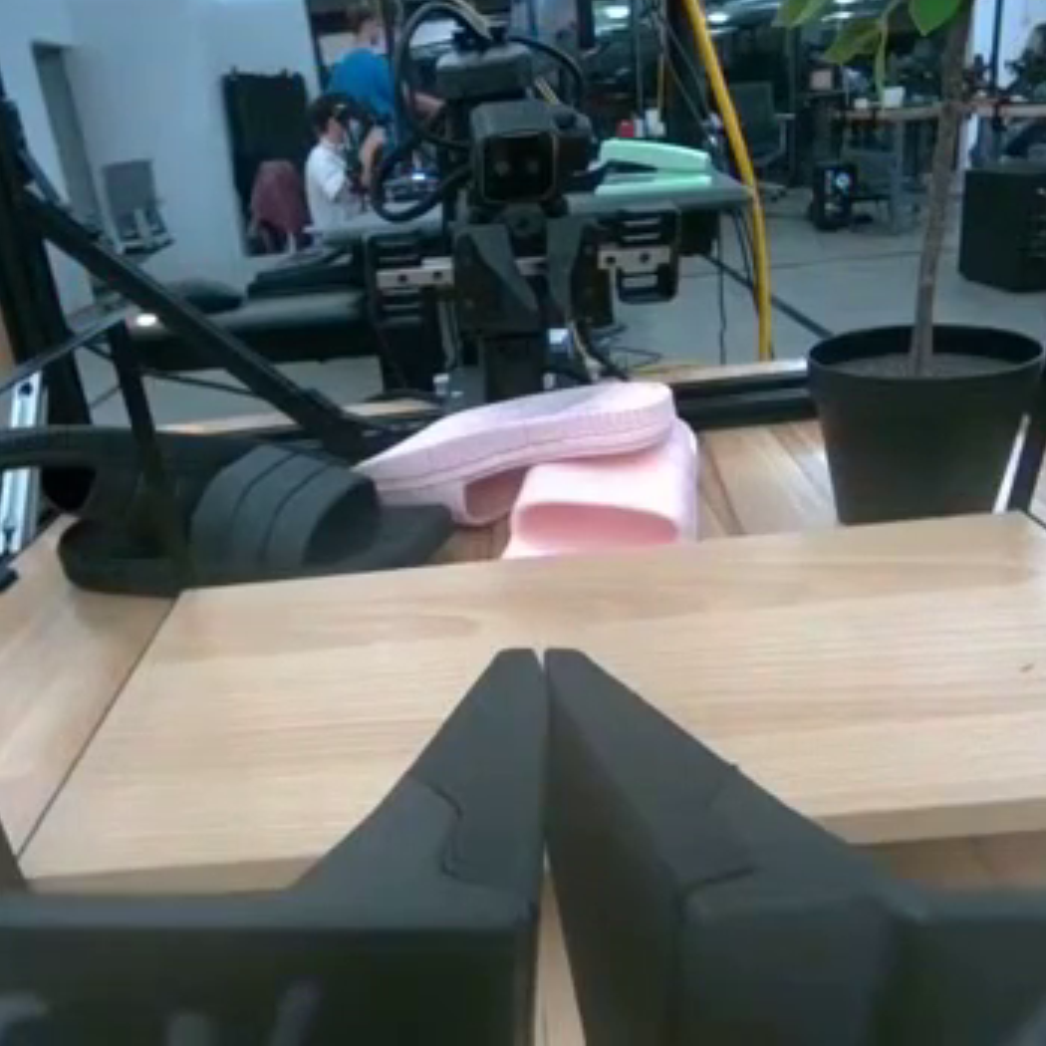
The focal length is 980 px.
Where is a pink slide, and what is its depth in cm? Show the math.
Location: (617, 503)
Edges: (519, 498), (695, 482)
Size in pixels = sqrt((695 - 519)**2 + (498 - 482)**2) = 177 px
True size ~ 9.8 cm
Distance = focal length * true size / size in pixels = 980 * 9.8 / 177 = 54.3 cm
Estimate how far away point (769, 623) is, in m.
0.38
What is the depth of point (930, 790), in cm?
28.4
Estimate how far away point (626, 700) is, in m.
0.09
